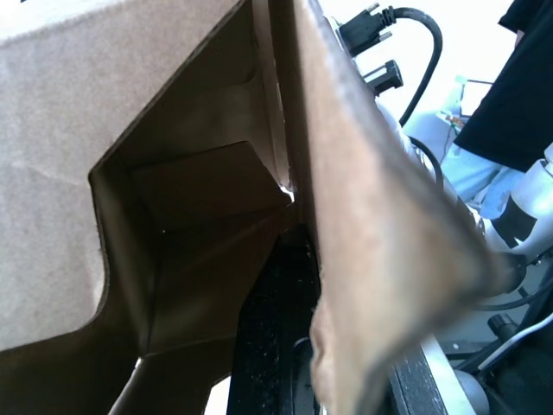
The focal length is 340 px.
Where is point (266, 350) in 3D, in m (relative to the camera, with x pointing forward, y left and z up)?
(0.059, 0.002, -0.025)

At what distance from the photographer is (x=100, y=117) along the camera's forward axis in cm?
4.9

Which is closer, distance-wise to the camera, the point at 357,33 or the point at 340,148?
the point at 340,148

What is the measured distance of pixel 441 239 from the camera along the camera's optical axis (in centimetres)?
4.2

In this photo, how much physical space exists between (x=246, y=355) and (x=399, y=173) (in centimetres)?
3.9

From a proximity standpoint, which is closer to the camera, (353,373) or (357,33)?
(353,373)

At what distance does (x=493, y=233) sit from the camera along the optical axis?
0.354 m

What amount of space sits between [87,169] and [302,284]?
0.043 metres

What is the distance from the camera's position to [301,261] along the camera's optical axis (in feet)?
0.246

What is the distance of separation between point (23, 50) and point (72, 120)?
0.036 feet

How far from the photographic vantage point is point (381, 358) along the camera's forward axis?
0.151ft

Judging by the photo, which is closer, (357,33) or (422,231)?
(422,231)

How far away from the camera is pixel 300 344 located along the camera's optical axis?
0.060m

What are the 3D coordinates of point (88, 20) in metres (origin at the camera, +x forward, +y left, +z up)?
(0.046, 0.026, 0.025)

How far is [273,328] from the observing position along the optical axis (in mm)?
61

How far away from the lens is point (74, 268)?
52 mm

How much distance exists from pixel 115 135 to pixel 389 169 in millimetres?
40

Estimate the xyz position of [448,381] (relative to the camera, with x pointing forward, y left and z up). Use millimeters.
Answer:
(62, -32, -32)

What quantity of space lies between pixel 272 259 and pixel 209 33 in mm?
48

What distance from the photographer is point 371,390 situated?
0.049 m

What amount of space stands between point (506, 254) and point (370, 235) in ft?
1.209
